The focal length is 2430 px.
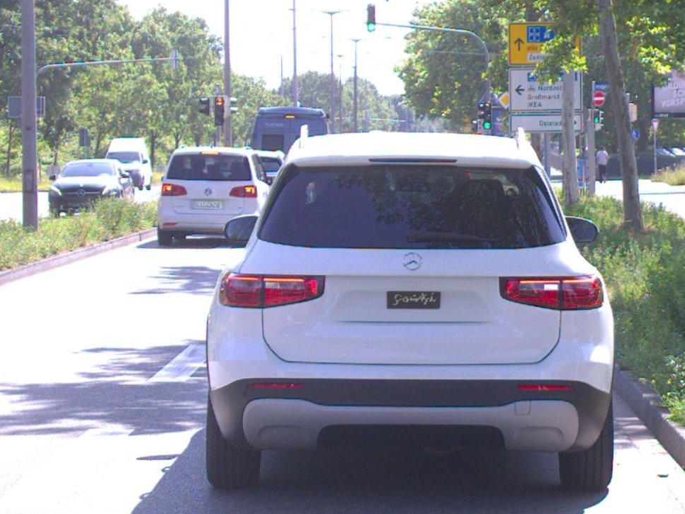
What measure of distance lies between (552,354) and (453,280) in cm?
53

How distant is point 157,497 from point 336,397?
4.29ft

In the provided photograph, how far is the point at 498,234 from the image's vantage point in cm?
1030

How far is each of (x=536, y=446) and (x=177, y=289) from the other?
17.3 m

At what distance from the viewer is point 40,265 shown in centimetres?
2914

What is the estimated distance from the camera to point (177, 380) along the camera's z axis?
1667 cm

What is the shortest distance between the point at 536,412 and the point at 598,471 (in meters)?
0.69

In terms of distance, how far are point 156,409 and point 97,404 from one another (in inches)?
22.4

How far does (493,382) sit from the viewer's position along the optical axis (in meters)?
10.2

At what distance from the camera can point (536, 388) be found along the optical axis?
33.3 ft

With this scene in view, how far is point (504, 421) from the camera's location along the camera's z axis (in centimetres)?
1012

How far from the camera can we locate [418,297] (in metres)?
10.2

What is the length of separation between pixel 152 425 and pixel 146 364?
412 centimetres

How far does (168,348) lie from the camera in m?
19.4

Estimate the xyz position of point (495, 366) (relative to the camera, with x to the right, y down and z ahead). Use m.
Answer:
(0.64, 0.46, 10.19)

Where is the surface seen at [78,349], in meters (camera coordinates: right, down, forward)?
(-2.05, 0.71, 19.08)

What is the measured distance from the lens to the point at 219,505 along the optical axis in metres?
10.5

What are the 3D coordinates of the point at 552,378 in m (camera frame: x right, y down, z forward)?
(0.88, 0.51, 10.18)

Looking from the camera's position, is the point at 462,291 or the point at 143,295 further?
the point at 143,295

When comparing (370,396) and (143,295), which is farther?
(143,295)
